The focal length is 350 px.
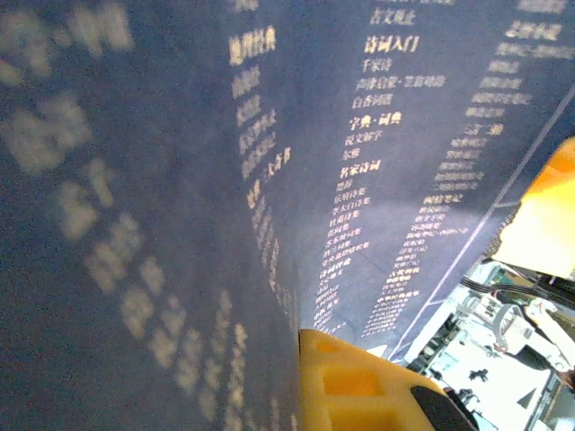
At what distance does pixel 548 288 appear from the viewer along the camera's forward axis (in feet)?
1.079

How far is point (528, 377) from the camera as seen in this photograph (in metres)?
2.590

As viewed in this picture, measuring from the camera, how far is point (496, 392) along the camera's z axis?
2627 mm

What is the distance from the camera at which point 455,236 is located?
12.2 centimetres

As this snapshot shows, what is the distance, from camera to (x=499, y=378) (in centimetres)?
264.7

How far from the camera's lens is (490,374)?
8.801ft

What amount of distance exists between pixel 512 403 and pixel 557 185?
10.651ft

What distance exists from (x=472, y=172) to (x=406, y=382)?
2.73 inches

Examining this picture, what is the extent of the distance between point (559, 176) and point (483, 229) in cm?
2.8

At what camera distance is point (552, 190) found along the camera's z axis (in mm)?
113

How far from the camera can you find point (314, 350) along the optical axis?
0.258 feet

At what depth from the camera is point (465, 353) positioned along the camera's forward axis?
272.4cm

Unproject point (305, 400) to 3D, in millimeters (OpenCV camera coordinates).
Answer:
(4, 31, 60)

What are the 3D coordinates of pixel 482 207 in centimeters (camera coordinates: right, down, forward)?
(6.6, -0.3, 11.5)

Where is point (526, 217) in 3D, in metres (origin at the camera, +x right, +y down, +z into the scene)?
(0.084, 0.000, 0.119)

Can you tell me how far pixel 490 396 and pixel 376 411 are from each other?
3283mm
